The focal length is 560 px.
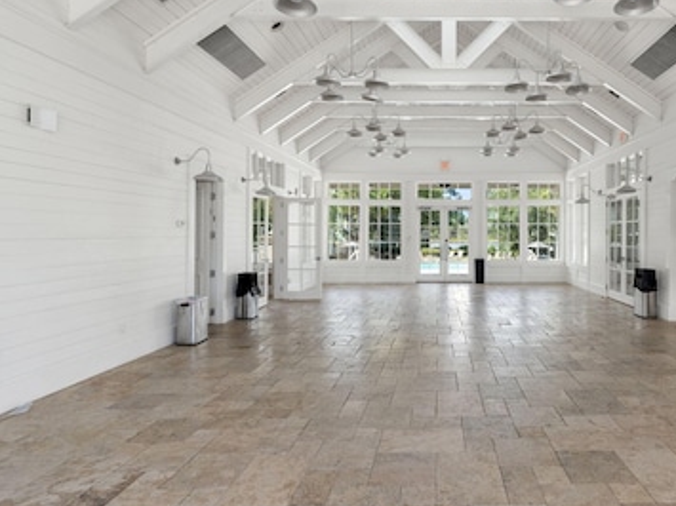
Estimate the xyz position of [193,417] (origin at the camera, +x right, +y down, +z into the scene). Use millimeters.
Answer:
(-981, 1172, 4184)

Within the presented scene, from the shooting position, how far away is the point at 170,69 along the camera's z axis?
22.8 ft

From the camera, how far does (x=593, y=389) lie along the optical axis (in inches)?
170

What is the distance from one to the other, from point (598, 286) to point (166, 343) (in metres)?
8.76

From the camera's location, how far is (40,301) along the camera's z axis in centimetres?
491

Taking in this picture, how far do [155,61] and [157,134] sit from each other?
2.56ft

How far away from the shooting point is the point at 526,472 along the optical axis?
9.21 ft

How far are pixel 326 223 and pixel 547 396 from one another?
11699 millimetres

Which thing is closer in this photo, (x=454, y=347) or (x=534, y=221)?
(x=454, y=347)

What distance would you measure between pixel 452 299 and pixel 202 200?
5174 mm

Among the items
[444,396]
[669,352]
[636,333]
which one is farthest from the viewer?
[636,333]

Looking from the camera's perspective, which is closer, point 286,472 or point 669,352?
point 286,472

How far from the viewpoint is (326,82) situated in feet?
23.8

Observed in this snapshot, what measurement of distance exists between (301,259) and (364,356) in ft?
19.6

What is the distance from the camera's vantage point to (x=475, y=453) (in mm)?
3120

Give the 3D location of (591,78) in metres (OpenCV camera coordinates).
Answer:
(4.31, -2.97, 8.89)

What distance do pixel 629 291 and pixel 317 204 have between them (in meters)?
7.04

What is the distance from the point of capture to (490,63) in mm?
10440

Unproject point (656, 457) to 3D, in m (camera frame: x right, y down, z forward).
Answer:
(1.81, 1.17, 2.87)

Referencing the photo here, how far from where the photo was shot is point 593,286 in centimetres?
1174

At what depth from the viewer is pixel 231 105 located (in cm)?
879

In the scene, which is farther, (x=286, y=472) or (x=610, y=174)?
(x=610, y=174)

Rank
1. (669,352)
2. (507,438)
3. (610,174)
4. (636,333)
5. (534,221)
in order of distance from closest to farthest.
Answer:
1. (507,438)
2. (669,352)
3. (636,333)
4. (610,174)
5. (534,221)
